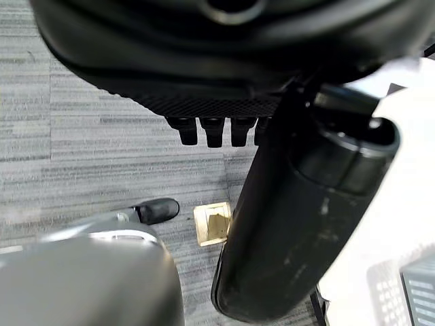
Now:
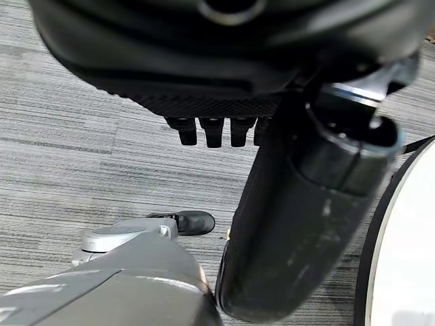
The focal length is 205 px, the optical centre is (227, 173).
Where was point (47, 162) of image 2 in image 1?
out of view
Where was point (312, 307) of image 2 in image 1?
hidden
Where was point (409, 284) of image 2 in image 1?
hidden
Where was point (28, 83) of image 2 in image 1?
out of view
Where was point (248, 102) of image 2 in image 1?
on the gripper
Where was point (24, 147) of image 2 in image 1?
out of view
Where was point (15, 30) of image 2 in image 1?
out of view
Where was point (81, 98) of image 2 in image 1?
[2, 104]
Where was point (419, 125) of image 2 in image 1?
hidden
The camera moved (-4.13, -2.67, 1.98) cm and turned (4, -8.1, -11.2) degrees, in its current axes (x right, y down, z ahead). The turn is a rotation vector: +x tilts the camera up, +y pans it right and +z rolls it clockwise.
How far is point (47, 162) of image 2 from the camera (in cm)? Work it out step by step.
In image 1: out of view, so can't triangulate
Depth by eye ≈ 55.9 cm
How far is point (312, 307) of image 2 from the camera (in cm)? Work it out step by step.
In image 1: hidden, so can't triangulate
Depth by eye ≈ 60.0 cm
